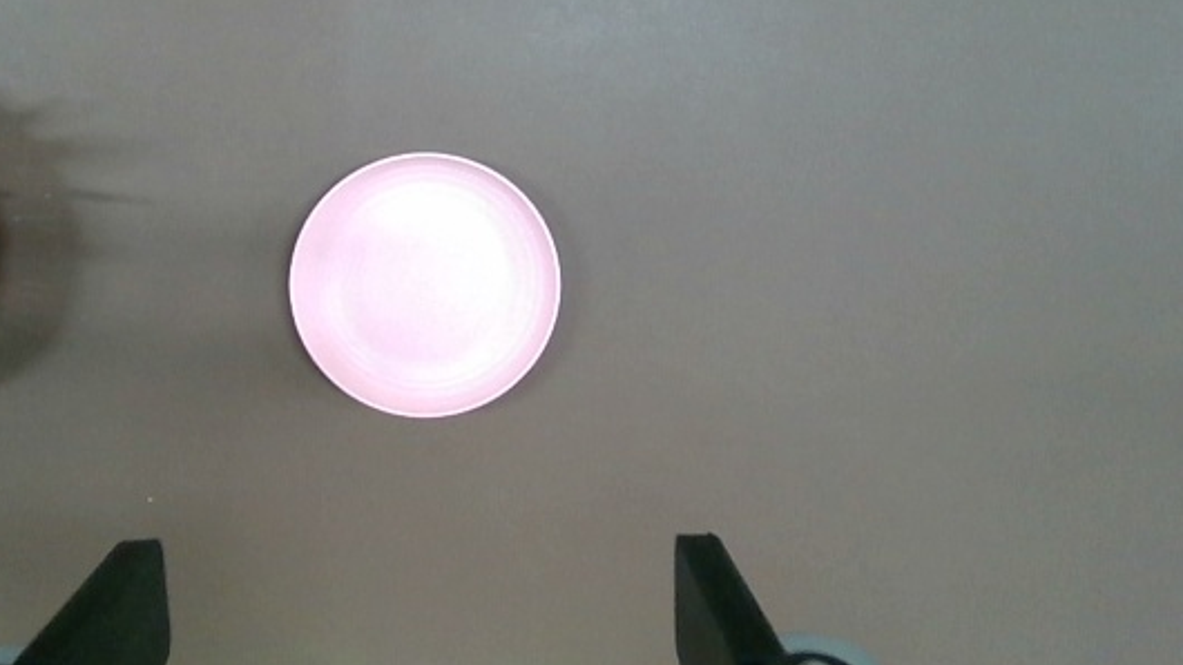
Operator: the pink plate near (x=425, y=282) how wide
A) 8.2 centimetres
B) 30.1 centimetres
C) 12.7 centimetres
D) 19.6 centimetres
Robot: D
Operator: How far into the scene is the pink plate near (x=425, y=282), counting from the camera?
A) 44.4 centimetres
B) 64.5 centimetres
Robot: B
